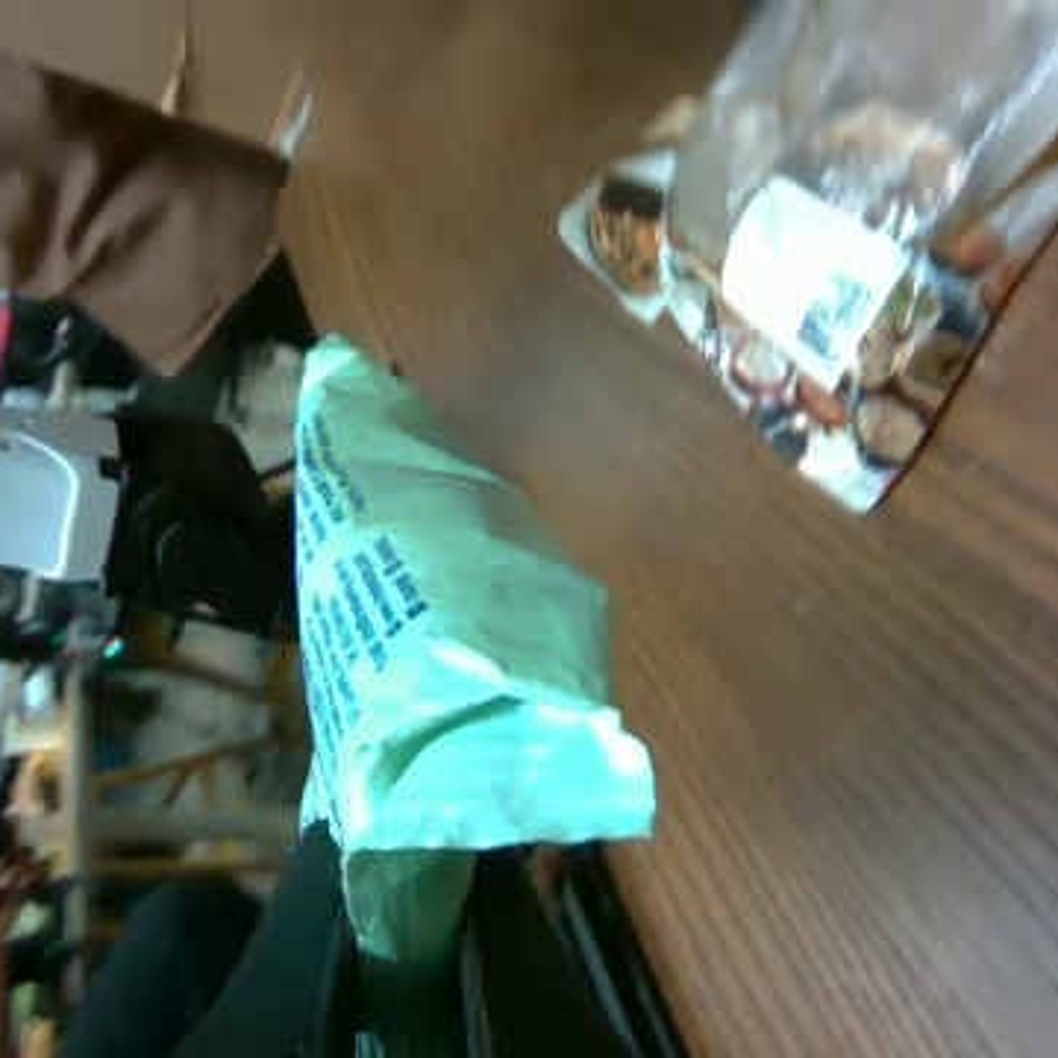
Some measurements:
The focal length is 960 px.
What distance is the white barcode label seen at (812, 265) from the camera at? 263 millimetres
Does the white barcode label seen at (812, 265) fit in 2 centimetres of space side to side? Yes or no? no
